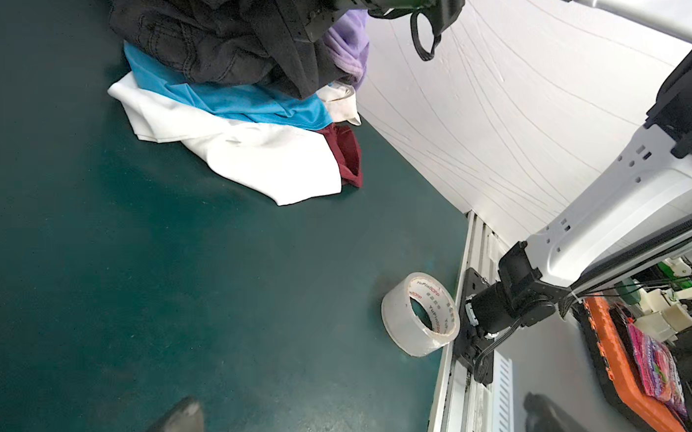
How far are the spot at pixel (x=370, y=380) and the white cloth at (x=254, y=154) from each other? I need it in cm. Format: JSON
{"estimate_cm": 28.6}
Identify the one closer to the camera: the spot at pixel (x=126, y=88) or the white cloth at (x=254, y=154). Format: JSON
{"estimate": "spot at pixel (x=126, y=88)"}
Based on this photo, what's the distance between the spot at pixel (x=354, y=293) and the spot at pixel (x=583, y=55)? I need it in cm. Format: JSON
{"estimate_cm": 57.3}
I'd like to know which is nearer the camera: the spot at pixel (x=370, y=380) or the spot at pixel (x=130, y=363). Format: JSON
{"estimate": "spot at pixel (x=130, y=363)"}
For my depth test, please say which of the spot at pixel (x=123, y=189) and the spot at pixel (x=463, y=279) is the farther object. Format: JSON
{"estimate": "spot at pixel (x=463, y=279)"}
